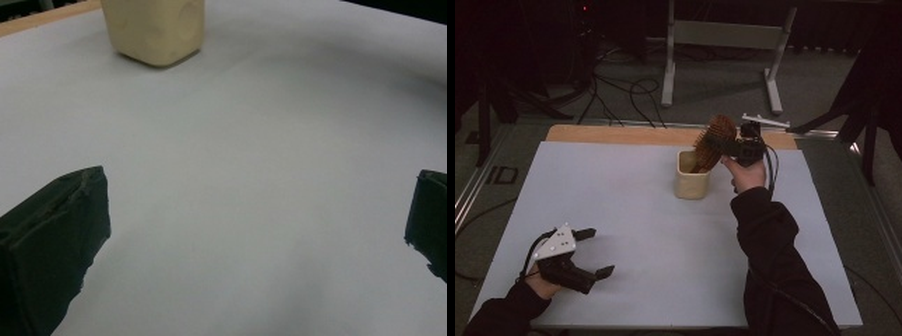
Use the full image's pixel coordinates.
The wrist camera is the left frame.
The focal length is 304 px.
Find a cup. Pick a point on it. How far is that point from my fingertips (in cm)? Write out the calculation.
Where the fingertips would meet: at (254, 188), depth ≈ 11.4 cm
Cup: at (155, 27), depth ≈ 27.9 cm
Forward = object depth - fingertip depth = 27.9 - 11.4 = 16.5 cm
Right of the fingertips ≈ -7.8 cm
Down from the fingertips ≈ -13.8 cm
Total distance = √(forward² + right² + down²) = √(16.5² + (-7.8)² + (-13.8)²) = 22.9 cm
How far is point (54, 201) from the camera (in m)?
0.070
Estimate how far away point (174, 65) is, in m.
0.323
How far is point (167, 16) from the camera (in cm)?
27.4
